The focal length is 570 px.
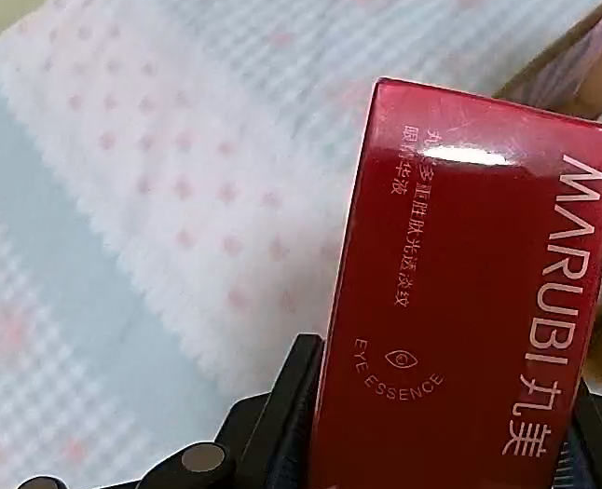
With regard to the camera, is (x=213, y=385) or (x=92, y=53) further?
(x=92, y=53)

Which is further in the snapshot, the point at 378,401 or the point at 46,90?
the point at 46,90

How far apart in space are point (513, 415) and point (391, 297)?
0.088 feet

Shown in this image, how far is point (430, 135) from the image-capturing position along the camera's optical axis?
0.271 feet

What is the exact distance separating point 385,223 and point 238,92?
387 mm

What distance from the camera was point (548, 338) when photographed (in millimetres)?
81

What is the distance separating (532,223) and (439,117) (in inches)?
0.84

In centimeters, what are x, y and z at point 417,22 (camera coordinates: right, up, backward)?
(9.3, 18.9, -45.6)

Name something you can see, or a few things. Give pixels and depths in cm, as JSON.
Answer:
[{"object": "tall red carton", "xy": [460, 354], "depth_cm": 8.3}, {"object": "blue-and-white cloth", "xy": [60, 196], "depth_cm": 43.1}]

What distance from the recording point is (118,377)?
1.229ft

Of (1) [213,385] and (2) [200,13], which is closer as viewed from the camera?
(1) [213,385]

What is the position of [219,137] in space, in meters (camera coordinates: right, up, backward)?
(-0.064, 0.081, -0.435)

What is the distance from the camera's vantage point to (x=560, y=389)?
0.265 feet

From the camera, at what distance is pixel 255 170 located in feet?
1.380

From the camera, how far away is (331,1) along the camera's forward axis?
1.558 feet

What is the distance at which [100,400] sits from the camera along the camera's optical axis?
14.54 inches

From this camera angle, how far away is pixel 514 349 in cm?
8.2

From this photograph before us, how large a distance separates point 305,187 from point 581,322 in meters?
0.337
